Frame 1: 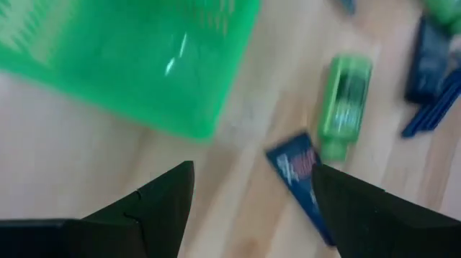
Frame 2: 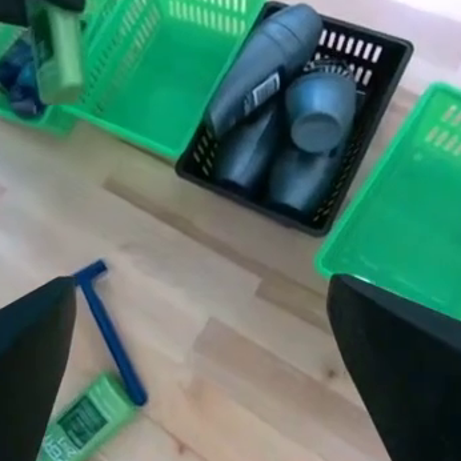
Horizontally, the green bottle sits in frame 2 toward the left.
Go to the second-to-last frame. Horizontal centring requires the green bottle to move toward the left.
